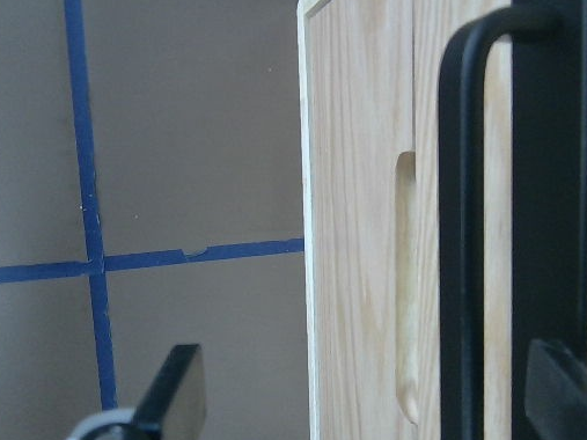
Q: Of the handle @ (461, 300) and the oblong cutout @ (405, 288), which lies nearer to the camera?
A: In the depth comparison of the handle @ (461, 300) and the oblong cutout @ (405, 288), the closer one is the handle.
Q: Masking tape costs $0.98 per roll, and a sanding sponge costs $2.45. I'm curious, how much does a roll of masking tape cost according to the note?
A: A roll of masking tape costs $0.98.
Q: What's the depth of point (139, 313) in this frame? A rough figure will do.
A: Seen from the camera, point (139, 313) lies at a depth of 357mm.
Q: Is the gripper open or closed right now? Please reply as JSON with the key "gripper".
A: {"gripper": "open"}
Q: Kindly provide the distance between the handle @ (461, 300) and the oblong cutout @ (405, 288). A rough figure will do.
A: The 3D distance between the handle @ (461, 300) and the oblong cutout @ (405, 288) comes to 114mm.
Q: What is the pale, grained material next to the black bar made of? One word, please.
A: Wood
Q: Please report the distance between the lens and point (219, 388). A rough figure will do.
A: The picture puts point (219, 388) at a depth of 375mm.
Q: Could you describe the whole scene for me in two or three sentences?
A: A pale wooden panel with a long rounded recess stands beside a black bar that curves at the top. To the left is a plain grey-brown surface crossed by blue lines. Blurry dark shapes poke in at the lower edge, probably parts of the gripper.
